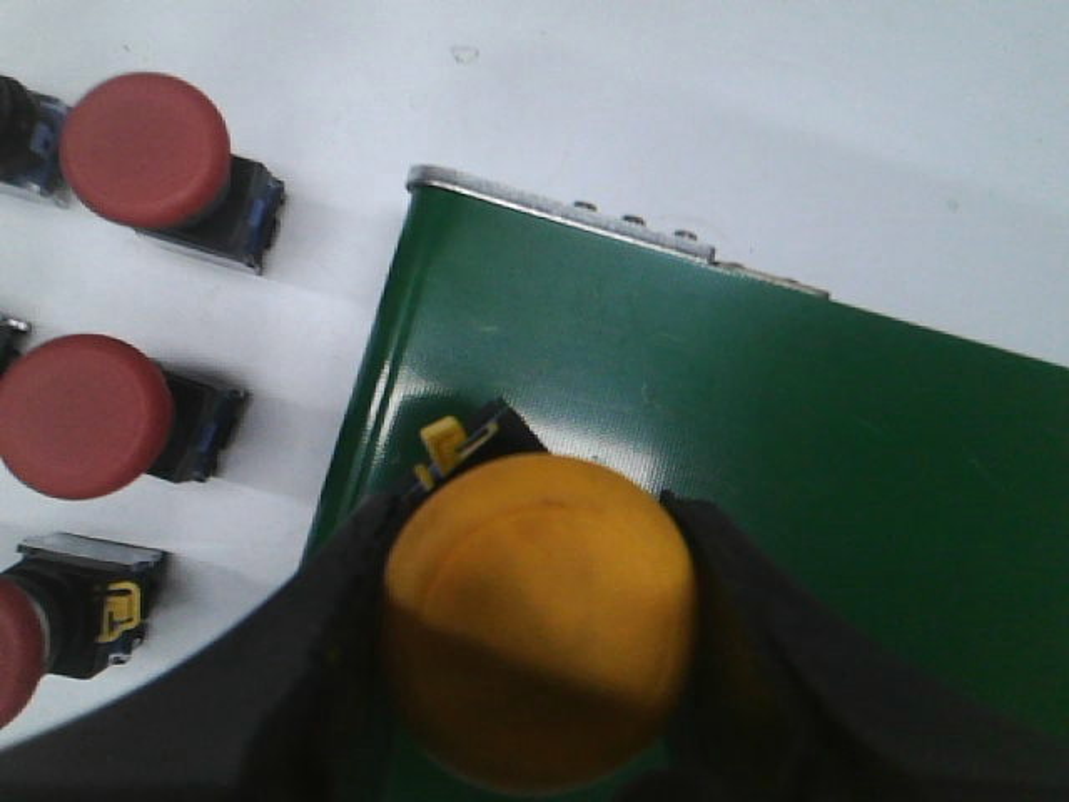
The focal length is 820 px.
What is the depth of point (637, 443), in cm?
20.5
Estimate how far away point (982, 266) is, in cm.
29.4
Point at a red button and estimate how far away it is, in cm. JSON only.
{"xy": [87, 405], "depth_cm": 18.7}
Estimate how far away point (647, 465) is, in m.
0.20
